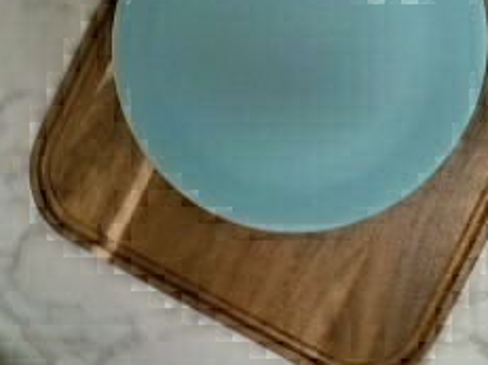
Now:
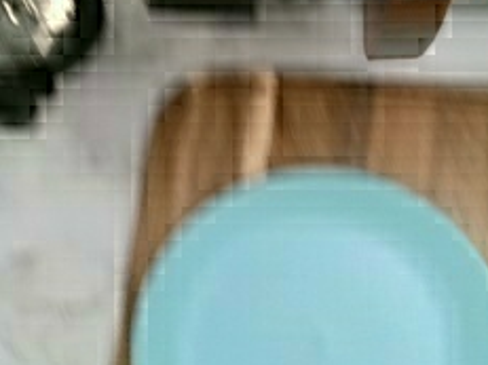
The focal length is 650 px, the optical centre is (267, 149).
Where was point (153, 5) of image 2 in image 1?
out of view
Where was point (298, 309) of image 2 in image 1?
[291, 2]
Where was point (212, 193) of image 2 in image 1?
out of view
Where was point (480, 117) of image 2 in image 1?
out of view
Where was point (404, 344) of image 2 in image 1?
[378, 66]
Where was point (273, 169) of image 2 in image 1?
out of view
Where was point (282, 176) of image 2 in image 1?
out of view
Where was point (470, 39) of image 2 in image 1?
out of view
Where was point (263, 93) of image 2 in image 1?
out of view
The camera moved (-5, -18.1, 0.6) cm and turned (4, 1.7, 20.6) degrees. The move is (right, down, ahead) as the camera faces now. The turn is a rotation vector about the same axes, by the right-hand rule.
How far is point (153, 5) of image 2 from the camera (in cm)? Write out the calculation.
Match in image 1: out of view, so can't triangulate
Depth by eye: about 35.2 cm
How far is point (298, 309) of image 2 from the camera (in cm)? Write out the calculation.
Match in image 1: (291, 2)
Lens distortion: small
Without the rotation = (291, 2) rotated by (-4, -1.7, -20.6) degrees = (227, 52)
Disparity in y = 52 - 309 = -257 px
Pixels from centre = 52 - 149 = -97 px
Depth = (focal length * move down - pixels from centre * move ahead) / disparity = (650 * (-18.1) - (-97) * 0.6) / (-257) = (-11765 - (-58.2)) / (-257) = -11706.8 / (-257) = 45.6 cm
